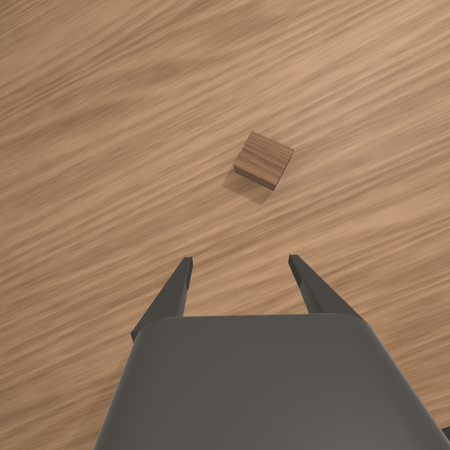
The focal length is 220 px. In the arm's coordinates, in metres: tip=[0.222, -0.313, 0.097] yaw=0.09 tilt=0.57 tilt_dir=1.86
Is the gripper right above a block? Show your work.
Block: pixel (263, 160)
Spot straight below the gripper: (246, 252)
Offset right in the image ≈ 0.022 m
Offset up in the image ≈ 0.103 m
Image right, in the arm's axes = (cos(yaw), sin(yaw)) = (cos(0.09), sin(0.09)) = (0.996, 0.090)
Image up, in the arm's axes = (-sin(yaw), cos(yaw)) = (-0.090, 0.996)
Move = offset right × image right + offset up × image up = 0.022 × (0.996, 0.090) + 0.103 × (-0.090, 0.996) = (0.013, 0.105) m
Target = tip + move = (0.222, -0.313) + (0.013, 0.105) = (0.235, -0.208) m
Length of the move = √(0.013² + 0.105²) = 0.106 m
Lined up (within 0.02 m)? 0.106 ≥ 0.02, so no
